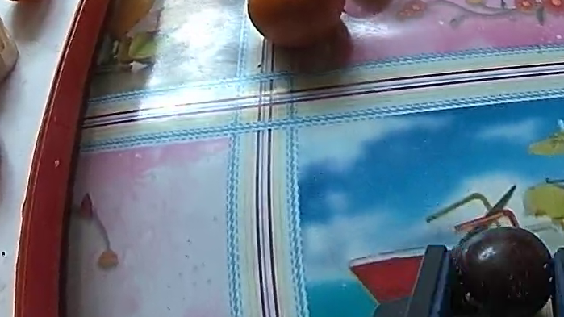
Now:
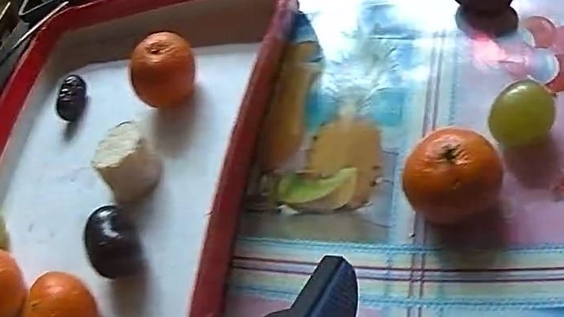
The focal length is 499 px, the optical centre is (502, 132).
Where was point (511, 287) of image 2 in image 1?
[361, 99]
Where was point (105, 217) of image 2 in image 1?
out of view
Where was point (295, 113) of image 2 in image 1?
out of view
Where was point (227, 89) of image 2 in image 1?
out of view
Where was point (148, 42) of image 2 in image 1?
out of view
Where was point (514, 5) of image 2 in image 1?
out of view
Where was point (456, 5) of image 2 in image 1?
out of view
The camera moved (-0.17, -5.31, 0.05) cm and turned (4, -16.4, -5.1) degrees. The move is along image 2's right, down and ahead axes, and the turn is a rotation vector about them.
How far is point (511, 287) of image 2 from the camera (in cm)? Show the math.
In image 1: (361, 99)
Lens distortion: small
Corrected for the turn = (361, 99) rotated by (-4, 16.4, 5.1) degrees = (509, 129)
Parallax in y = 129 - 287 = -158 px
Pixels from centre = 129 - 132 = -3 px
Depth = (focal length · move down - pixels from centre · move ahead) / parallax = (499 · (-5.31) - (-3) · 0.05) / (-158) = (-2649.69 - (-0.15)) / (-158) = -2649.54 / (-158) = 16.8 cm
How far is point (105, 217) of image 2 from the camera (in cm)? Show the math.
In image 1: out of view, so can't triangulate
Estimated depth ≈ 14.8 cm
